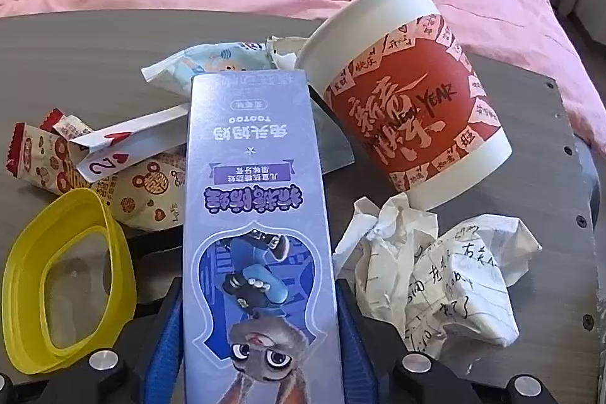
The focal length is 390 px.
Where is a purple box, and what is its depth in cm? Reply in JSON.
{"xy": [265, 390], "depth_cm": 9.1}
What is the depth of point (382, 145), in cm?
14.3
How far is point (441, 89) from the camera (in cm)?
12.4
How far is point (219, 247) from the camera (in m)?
0.110
